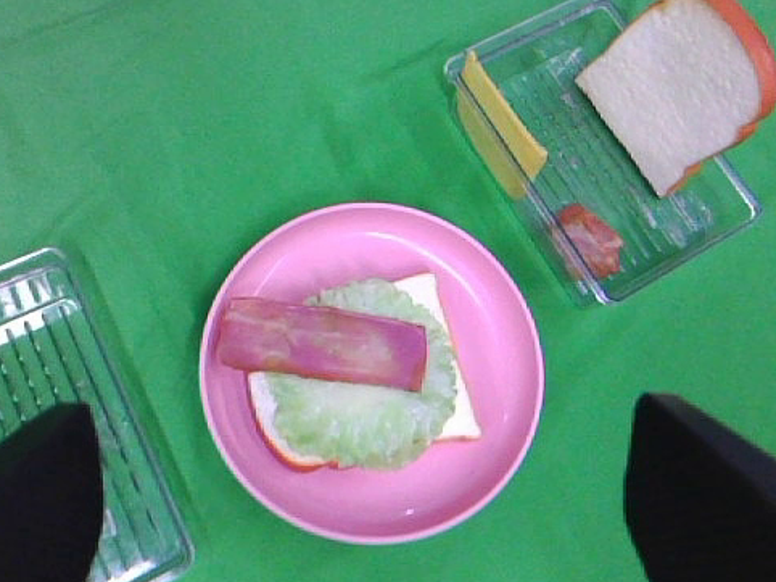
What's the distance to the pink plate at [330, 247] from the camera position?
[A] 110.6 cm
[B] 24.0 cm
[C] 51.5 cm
[C]
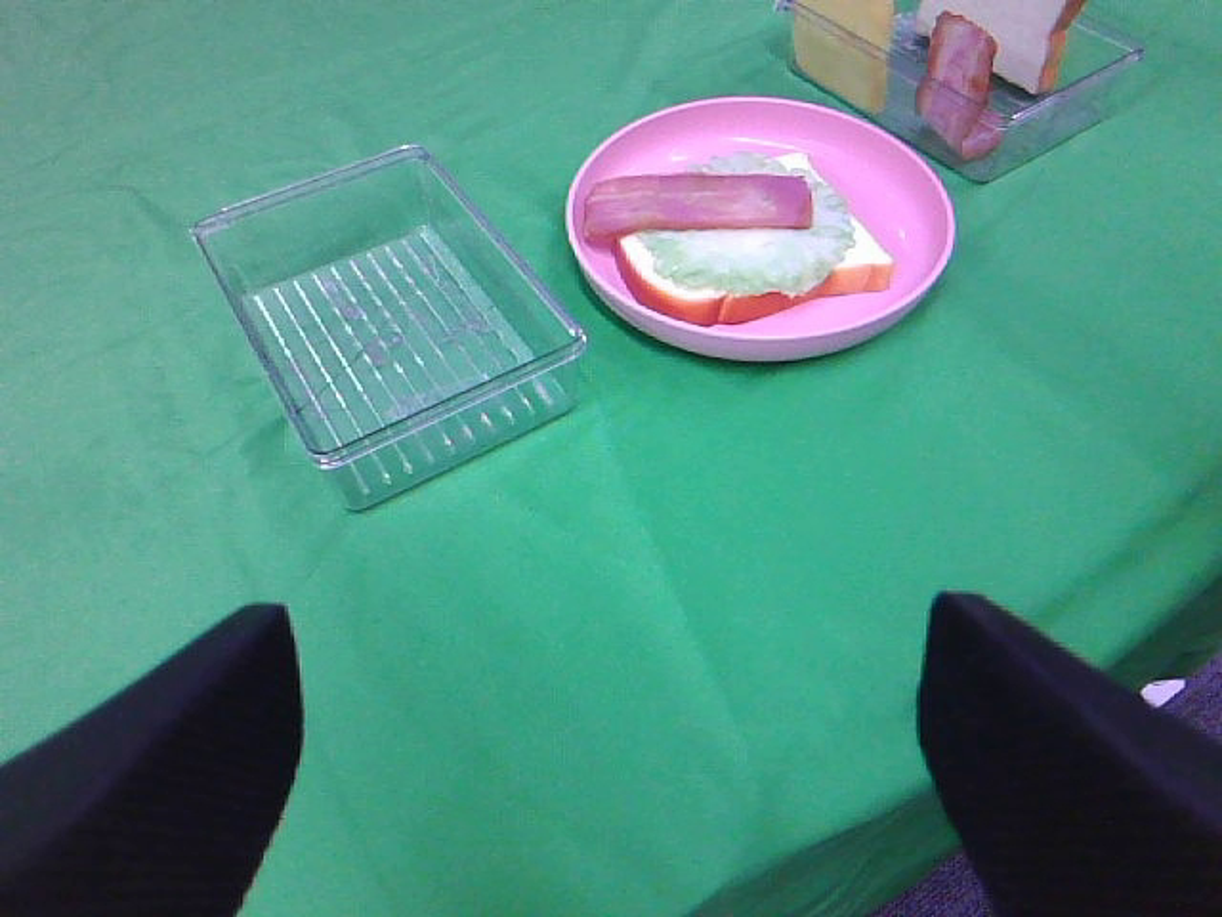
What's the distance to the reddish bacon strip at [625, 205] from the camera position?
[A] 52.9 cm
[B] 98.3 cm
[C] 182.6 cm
[A]
